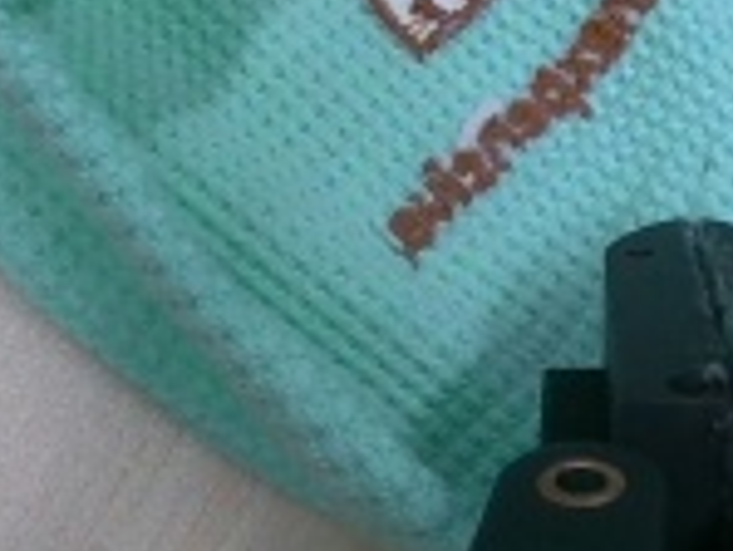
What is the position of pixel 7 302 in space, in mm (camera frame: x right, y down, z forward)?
(-35, 3, 117)

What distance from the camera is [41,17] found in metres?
0.110

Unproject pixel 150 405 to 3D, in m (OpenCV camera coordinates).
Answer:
(-0.020, 0.013, 0.113)

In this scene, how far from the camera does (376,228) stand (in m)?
0.114

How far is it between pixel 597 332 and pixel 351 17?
0.047 meters

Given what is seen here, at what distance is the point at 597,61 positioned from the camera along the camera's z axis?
11.9 centimetres

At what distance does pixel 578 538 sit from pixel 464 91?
0.069 metres

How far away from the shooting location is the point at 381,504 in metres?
0.092

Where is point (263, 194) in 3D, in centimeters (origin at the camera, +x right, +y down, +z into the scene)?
(-1.0, -0.9, 11.6)

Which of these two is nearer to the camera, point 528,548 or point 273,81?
point 528,548

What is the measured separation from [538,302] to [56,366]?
0.159ft

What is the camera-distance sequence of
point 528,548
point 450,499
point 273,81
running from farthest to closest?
point 273,81 > point 450,499 > point 528,548

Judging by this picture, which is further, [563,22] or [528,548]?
[563,22]

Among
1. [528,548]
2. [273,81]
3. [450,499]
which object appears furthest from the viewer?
[273,81]

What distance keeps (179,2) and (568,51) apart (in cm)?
4.3

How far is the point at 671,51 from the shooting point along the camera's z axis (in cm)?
11.9

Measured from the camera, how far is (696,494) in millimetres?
70

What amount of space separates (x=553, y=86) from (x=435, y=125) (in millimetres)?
14

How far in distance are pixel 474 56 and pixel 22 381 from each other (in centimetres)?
5.7

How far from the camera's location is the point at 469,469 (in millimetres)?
95

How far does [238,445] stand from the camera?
0.110 metres

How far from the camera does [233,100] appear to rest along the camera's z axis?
12.0 cm
